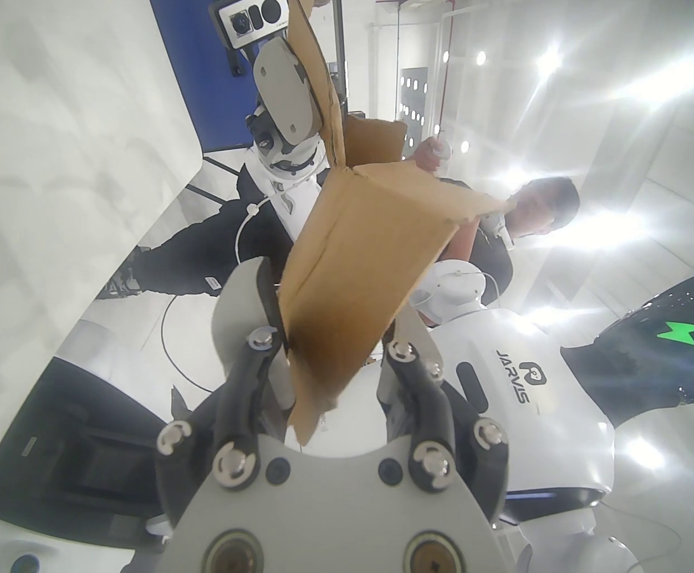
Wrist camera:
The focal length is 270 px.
Estimate the true distance between the point at column 237, row 125 and the point at column 305, row 17. Measure in m. Roughly is fine. Just the number.
0.57

Please tell me the depth of the point at column 237, row 125 as seen from the camera. Measure in m. Roughly is fine. Just the number.
0.59

Quick one: depth of the point at column 421, row 97, in m? Roughly is fine. Just the number.
6.56

Which one is more distant from the lens: the point at column 461, row 38 or the point at column 305, row 17?
point at column 461, row 38

Guess how far the point at column 612, row 102 is from the lens. Measure in m. Roughly is fine. Just the number.
3.34

Estimate depth: the point at column 430, row 350. Measure in m. Roughly is fine. Just the number.
0.10

Where along the depth axis is the point at column 160, row 139, counting from the camera, in m? Roughly is fine. Just the number.
0.41

If you measured straight from the point at column 461, row 38 to the point at column 430, row 350 with a ruler, what would you get, in m? Roughly is fine. Just the number.
8.09

